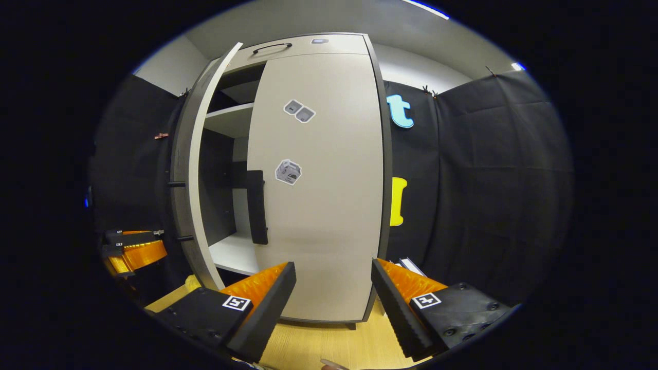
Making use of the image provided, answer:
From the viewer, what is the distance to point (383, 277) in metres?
0.11

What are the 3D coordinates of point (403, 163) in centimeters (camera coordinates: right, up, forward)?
(43.3, 17.0, 88.6)

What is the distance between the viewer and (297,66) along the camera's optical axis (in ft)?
0.83

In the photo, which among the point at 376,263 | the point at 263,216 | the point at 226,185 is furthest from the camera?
the point at 226,185

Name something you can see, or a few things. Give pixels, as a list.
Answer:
- wooden bench (329, 344)
- cabinet (308, 46)

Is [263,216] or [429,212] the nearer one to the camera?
[263,216]

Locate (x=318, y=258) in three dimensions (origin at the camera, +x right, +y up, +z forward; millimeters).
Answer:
(-22, -151, 290)

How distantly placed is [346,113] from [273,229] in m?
0.28

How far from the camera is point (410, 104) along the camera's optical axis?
33.69 inches

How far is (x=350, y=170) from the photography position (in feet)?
0.91

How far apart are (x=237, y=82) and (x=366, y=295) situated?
30.01 inches

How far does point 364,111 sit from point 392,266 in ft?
0.92

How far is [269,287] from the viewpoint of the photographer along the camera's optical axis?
0.09 m

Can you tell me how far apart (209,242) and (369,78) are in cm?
68.3

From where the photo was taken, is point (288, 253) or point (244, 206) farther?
point (244, 206)

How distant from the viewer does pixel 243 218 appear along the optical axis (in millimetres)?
575

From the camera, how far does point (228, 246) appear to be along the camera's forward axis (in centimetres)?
43.7

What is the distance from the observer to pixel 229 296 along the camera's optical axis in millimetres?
64
